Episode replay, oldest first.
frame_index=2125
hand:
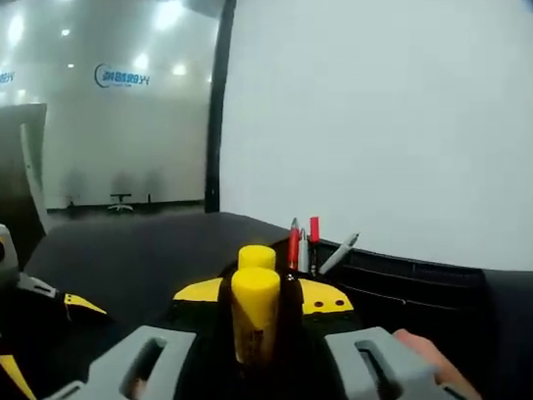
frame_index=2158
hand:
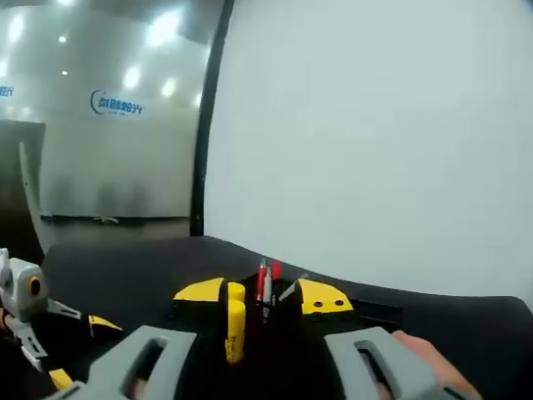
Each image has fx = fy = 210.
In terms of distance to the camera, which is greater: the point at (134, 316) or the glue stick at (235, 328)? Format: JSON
{"estimate": "point at (134, 316)"}
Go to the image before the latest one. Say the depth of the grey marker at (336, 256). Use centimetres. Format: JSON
{"estimate_cm": 19.3}
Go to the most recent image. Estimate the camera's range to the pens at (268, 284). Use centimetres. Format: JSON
{"estimate_cm": 28.9}
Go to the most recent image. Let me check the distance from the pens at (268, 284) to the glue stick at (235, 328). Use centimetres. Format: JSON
{"estimate_cm": 11.2}
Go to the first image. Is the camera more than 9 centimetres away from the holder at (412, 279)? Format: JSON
{"estimate": true}
